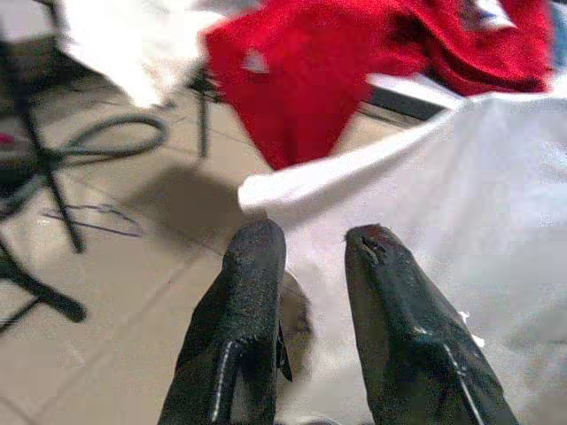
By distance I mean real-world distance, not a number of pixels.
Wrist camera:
<question>How much distance lies between point column 397, row 84 and point column 342, row 34, point to point? Tell me briefly.</question>
<answer>I get 6.6 centimeters.</answer>
<question>how far is point column 375, row 295 from point column 184, row 72 in real life
Tell me briefly.</question>
<answer>Straight line: 35.8 centimeters.</answer>
<question>Tell me the distance between point column 138, row 50 and point column 385, row 73. Tell me briefly.</question>
<answer>approx 25.4 centimeters</answer>
<question>Am I right that point column 342, row 34 is closer to the camera than point column 308, row 146, or not? (yes/no)</question>
<answer>Yes.</answer>
<question>Tell me how far into the scene point column 184, row 72 sits, measured from the camera. Tell me briefly.</question>
<answer>Somewhere near 36.7 centimeters.</answer>
